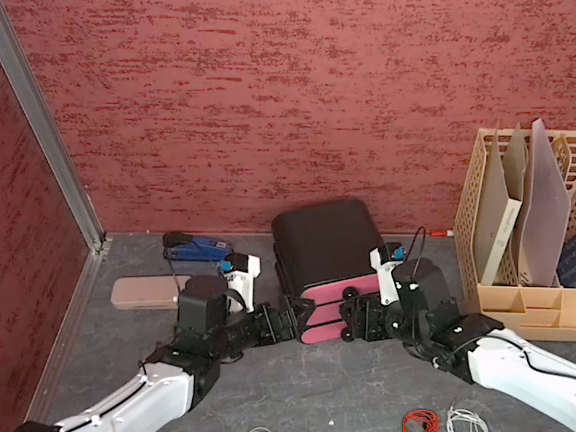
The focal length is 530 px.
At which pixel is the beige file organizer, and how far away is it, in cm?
(544, 226), 104.0 cm
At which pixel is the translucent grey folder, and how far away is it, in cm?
(543, 226), 104.5 cm
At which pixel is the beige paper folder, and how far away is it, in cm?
(507, 159), 105.3 cm
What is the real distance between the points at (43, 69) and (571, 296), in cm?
107.9
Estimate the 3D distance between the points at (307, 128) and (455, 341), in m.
0.58
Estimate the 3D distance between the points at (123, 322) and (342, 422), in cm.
49.5
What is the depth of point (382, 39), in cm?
90.4
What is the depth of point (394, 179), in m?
1.15
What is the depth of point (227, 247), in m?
1.18
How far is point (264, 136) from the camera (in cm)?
106.2
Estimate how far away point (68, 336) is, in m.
1.10
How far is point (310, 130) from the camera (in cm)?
104.9
